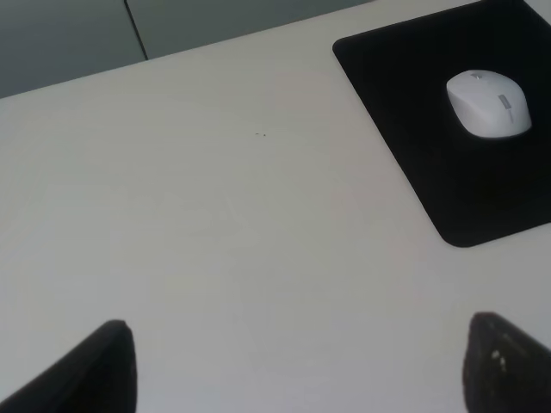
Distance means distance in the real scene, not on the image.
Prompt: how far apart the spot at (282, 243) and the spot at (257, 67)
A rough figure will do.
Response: The distance is about 249 millimetres.

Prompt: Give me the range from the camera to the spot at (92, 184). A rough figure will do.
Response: Its depth is about 522 millimetres.

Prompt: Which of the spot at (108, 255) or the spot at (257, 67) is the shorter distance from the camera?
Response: It's the spot at (108, 255).

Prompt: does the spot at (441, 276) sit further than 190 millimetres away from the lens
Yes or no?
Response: Yes.

